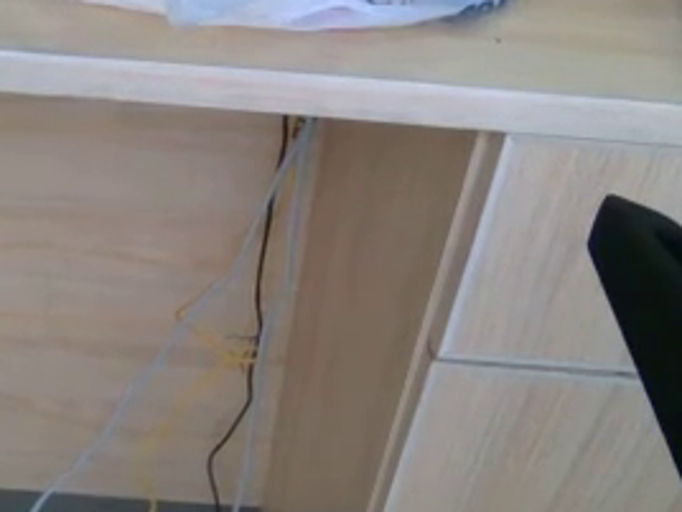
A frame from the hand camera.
The spot at pixel (222, 319) or the spot at pixel (675, 118): which one is farther away from the camera?
A: the spot at pixel (675, 118)
B: the spot at pixel (222, 319)
Answer: B
The spot at pixel (515, 156) is how far from the camera?
A: 71.6 cm
B: 37.3 cm
C: 19.4 cm
D: 137.6 cm
Answer: B
What's the depth to the spot at pixel (110, 70)?
A: 67.7 cm
B: 33.9 cm
Answer: B
How far is it from the spot at pixel (515, 156) over to the spot at pixel (309, 304)?
A: 85.0 cm
B: 258.1 cm
C: 48.8 cm
D: 148.1 cm
Answer: C
Is the spot at pixel (309, 304) less than 50 cm out from the lens?
A: Yes
B: No
Answer: B
how far away is the spot at pixel (171, 187) from the camera in this shot
A: 56.7 cm
B: 87.2 cm
Answer: B
